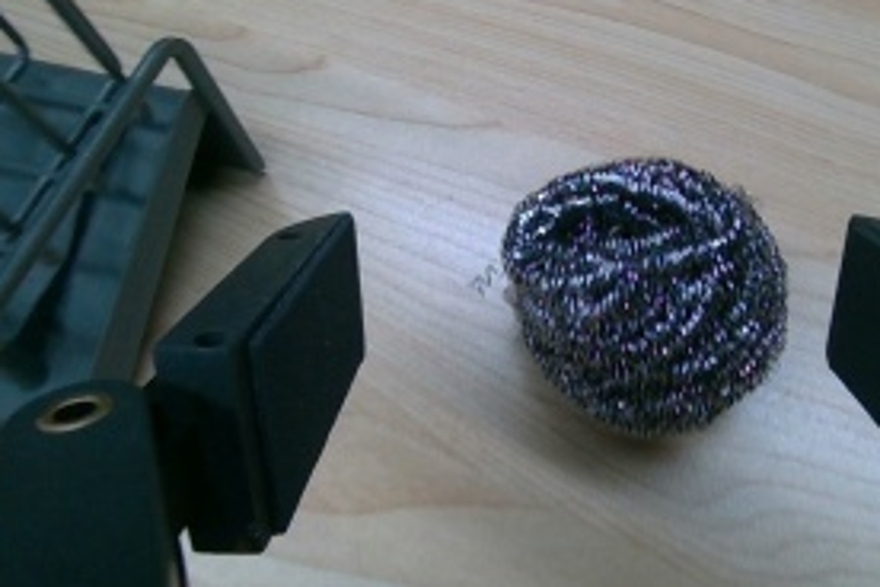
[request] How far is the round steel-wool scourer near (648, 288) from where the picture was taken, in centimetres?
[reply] 13 cm.
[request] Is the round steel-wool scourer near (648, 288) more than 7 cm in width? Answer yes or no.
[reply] No.
